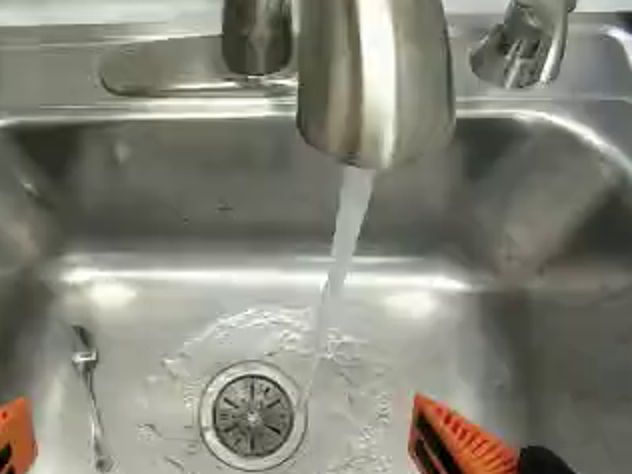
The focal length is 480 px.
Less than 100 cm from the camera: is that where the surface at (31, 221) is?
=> yep
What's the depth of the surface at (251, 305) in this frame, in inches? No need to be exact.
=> ~20 in
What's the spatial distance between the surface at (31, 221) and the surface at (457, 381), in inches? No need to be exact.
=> ~17 in
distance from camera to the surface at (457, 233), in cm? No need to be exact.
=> ~46 cm
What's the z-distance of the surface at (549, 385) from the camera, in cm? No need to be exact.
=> ~39 cm
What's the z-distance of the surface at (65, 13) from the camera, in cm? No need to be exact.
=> ~40 cm
